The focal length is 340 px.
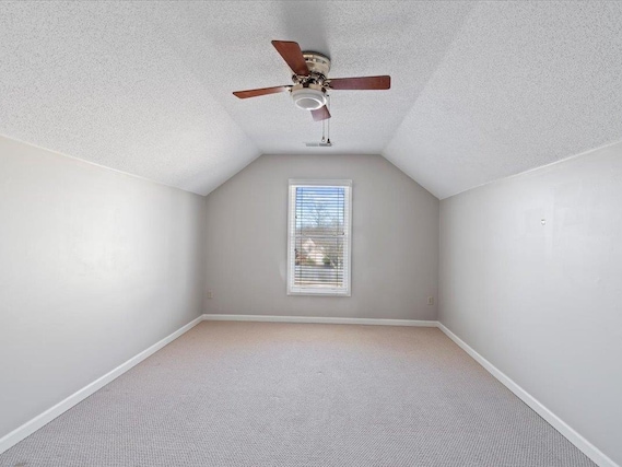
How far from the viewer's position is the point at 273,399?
9.13 feet

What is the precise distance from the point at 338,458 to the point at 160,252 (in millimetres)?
2930

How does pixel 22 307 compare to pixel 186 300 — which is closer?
pixel 22 307

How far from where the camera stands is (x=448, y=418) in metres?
2.48

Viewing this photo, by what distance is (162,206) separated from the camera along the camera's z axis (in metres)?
4.01

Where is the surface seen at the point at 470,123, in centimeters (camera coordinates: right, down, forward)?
(129, -89, 272)

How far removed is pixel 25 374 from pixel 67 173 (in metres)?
1.41

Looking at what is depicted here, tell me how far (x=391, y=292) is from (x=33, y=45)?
4.48 metres

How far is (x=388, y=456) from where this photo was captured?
207cm

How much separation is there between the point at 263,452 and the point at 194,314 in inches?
123

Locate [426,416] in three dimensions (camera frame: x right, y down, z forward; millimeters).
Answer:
(863, 1355, 2515)

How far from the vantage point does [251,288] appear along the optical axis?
511 cm

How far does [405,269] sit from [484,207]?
1648 mm

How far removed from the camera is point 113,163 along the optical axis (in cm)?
303

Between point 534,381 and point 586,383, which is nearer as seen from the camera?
point 586,383

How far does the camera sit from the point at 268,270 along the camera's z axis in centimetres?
510

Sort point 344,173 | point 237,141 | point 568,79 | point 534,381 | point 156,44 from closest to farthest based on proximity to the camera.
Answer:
point 568,79 < point 156,44 < point 534,381 < point 237,141 < point 344,173

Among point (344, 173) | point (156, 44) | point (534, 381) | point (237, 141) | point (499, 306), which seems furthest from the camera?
point (344, 173)

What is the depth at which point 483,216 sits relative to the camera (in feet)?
11.8

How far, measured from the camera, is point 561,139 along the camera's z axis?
7.17ft

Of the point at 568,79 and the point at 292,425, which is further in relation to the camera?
the point at 292,425

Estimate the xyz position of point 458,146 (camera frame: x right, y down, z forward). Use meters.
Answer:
(1.39, -0.82, 3.18)

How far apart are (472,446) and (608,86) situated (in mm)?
2187
